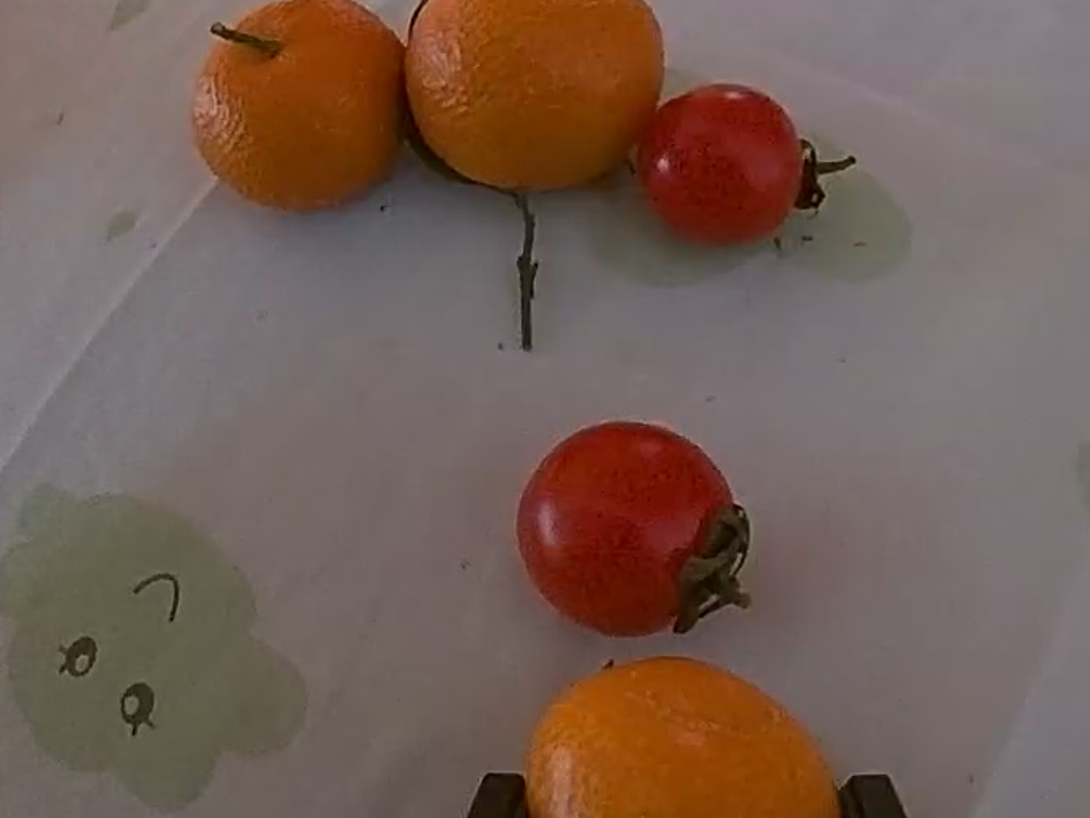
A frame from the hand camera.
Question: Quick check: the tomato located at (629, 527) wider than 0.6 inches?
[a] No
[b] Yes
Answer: [b]

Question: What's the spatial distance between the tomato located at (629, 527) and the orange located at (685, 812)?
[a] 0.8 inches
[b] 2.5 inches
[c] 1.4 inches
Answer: [c]

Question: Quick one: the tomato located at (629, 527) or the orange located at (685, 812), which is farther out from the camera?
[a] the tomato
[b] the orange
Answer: [a]

